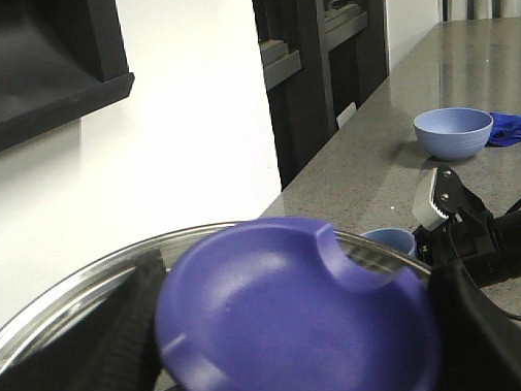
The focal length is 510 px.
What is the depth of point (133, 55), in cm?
57.2
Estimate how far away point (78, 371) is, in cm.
7.7
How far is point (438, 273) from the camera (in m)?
0.116
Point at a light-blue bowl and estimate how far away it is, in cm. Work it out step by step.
Position in the image: (459, 141)
Endpoints: (416, 134), (489, 134)
Size in the image = 489 - 416 = 73 px
True size: about 13.3 cm
Distance from the camera = focal length * true size / size in the image = 510 * 13.3 / 73 = 92.9 cm
